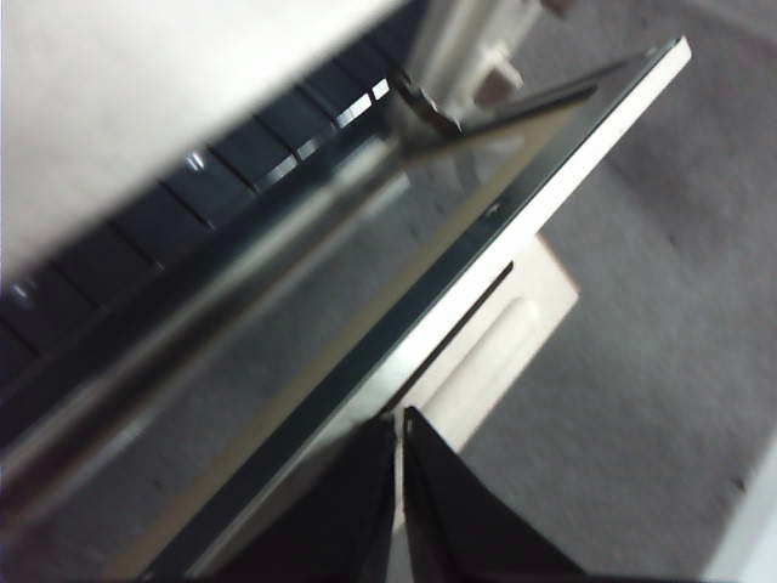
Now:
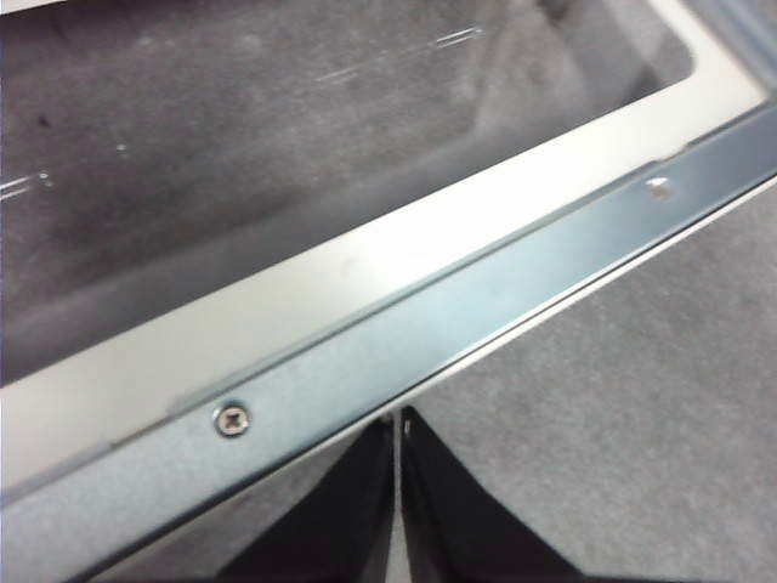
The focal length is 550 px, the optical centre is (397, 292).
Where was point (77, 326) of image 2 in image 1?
out of view
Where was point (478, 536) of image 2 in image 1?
on the gripper
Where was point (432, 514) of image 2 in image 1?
on the gripper
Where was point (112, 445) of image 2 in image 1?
out of view
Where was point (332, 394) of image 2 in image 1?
out of view
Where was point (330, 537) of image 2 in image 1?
on the gripper
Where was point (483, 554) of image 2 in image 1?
on the gripper
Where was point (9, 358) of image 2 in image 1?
out of view
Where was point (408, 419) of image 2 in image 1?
on the gripper
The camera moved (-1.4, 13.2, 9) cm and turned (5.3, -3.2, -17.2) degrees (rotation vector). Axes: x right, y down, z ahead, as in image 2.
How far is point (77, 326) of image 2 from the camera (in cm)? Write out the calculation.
Same point in image 1: out of view, so can't triangulate
Depth by eye ~ 15.0 cm
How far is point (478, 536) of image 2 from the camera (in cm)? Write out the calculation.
Same point in image 1: it moves with the camera, so can't triangulate
Depth by eye ~ 7.3 cm
